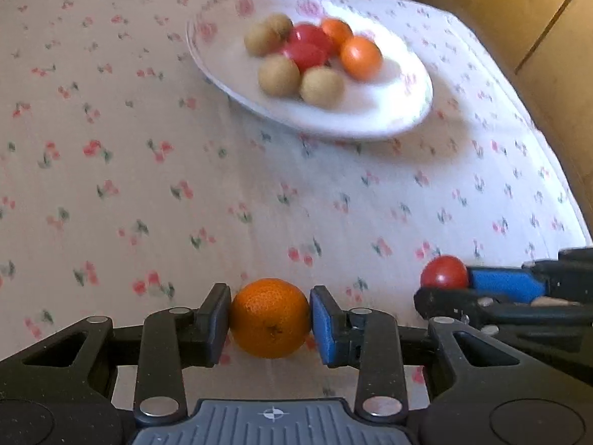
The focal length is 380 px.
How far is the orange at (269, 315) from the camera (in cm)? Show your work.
True span ≈ 3.2 cm
Opposite edges: (269, 278), (269, 358)
Span in the image = 358 − 278 = 80 px
Distance = focal length × true span ÷ span in the image = 380 × 3.2 ÷ 80 = 15.2 cm
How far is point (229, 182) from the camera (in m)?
0.212
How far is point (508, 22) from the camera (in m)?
0.742
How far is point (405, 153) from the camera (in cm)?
26.0
